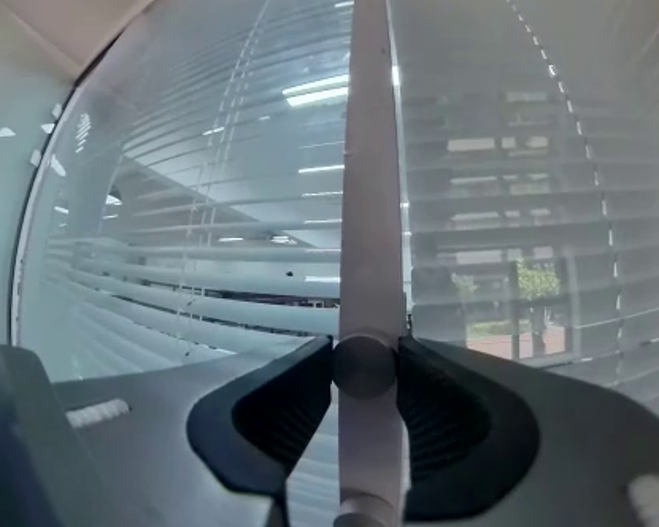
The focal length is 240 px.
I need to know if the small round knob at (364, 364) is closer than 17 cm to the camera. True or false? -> true
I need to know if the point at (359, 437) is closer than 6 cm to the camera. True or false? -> false
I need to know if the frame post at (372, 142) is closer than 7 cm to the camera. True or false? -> false
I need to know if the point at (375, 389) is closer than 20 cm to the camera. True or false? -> true
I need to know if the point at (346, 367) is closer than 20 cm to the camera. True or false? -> true
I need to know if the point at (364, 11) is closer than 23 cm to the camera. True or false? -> true
